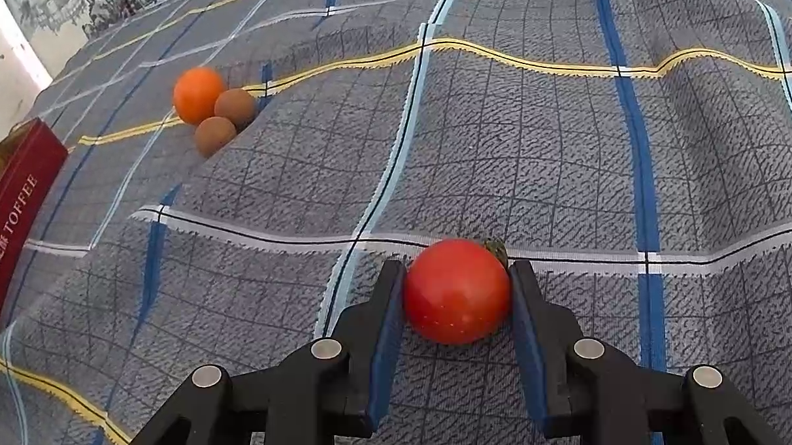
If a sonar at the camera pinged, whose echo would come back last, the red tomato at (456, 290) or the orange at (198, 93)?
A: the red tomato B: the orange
B
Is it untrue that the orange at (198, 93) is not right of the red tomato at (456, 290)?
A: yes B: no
B
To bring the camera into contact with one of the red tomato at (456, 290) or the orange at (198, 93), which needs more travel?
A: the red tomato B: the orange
B
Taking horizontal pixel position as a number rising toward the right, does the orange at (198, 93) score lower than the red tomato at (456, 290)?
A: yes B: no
A
